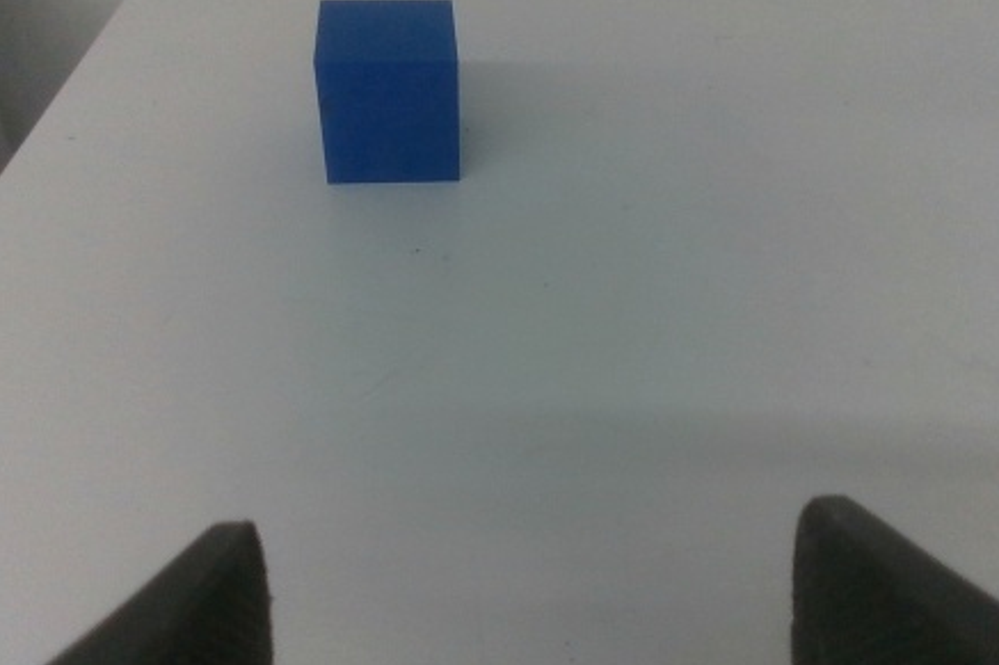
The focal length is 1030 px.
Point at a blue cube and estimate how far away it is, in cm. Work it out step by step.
Position in the image: (382, 37)
Endpoints: (386, 1), (386, 181)
Size in the image = 181 - 1 = 180 px
Physical size ≈ 6.9 cm
Depth = focal length * physical size / size in the image = 1030 * 6.9 / 180 = 39.5 cm
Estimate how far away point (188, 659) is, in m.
0.09
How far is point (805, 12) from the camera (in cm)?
51.8
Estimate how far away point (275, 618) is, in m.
0.25
